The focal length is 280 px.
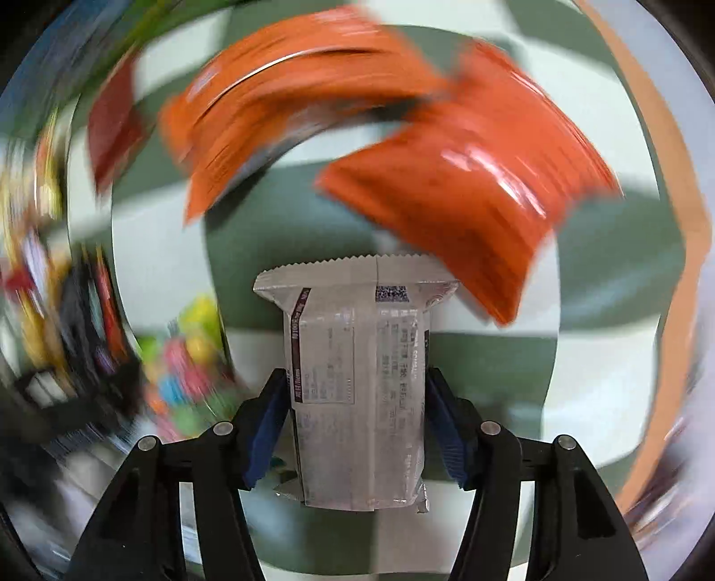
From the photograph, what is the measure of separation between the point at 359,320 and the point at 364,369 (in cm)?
1.6

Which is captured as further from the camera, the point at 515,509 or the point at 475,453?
the point at 475,453

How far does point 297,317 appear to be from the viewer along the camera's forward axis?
0.286ft

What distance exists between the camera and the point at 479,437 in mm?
69

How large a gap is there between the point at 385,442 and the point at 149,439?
0.081 metres

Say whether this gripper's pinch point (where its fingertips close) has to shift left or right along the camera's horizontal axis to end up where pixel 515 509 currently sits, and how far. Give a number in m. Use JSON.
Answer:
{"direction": "right", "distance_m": 0.035}

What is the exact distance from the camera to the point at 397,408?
0.085 m

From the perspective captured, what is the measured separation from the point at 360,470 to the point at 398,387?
0.035 m

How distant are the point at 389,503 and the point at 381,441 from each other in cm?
3.0

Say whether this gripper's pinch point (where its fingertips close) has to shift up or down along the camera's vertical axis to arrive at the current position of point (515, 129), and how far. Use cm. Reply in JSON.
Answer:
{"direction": "up", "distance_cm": 9.3}

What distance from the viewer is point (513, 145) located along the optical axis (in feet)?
0.221

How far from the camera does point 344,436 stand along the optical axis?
8.6 cm

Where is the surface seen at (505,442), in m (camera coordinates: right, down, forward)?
(0.044, 0.042, 0.064)

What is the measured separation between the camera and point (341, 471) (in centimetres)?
8.6

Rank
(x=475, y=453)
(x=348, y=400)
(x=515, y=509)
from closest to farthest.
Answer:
(x=515, y=509) < (x=475, y=453) < (x=348, y=400)

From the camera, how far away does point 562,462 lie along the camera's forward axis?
5.2 cm

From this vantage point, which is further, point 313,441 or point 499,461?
point 313,441

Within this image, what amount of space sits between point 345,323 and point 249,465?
0.052 metres

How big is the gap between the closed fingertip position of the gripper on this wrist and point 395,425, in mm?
47

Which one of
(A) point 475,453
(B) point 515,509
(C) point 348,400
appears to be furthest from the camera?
(C) point 348,400

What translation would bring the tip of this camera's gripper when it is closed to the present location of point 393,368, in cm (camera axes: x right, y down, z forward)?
(1.1, -1.5, -4.5)

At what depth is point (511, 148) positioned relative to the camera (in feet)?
0.222

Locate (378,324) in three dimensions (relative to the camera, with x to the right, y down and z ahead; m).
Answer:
(0.007, 0.007, 0.084)

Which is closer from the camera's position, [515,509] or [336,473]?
[515,509]

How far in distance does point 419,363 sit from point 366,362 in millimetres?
17

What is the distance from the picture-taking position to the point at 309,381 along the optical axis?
87 mm

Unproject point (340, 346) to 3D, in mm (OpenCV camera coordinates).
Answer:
(-5, 15, 86)
